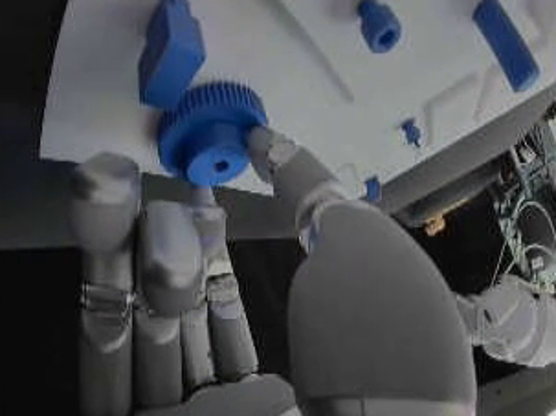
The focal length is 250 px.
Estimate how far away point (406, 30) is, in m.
0.09
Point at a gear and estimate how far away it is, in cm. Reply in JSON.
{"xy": [211, 131], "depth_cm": 11.6}
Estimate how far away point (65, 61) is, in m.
0.07
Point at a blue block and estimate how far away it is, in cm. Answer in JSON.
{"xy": [167, 46], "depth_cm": 5.5}
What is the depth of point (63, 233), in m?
0.18
